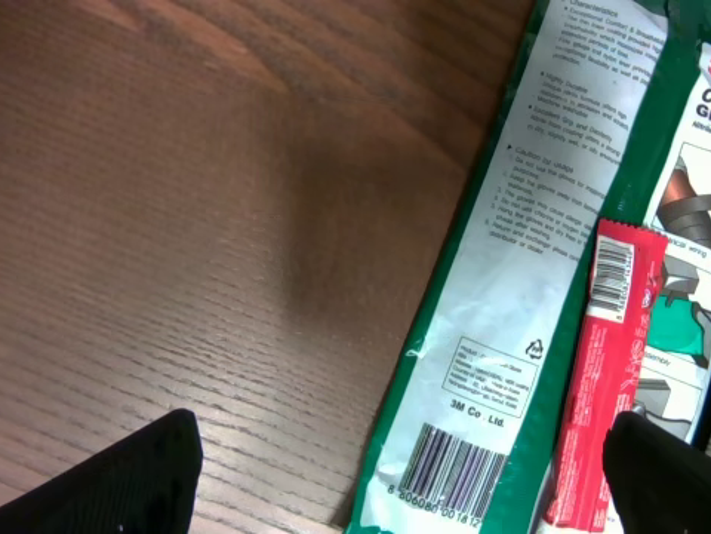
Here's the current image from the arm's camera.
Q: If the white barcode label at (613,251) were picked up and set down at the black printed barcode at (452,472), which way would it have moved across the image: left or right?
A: left
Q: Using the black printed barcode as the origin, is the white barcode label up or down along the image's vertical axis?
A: up
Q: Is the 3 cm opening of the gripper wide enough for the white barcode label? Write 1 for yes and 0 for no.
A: 1
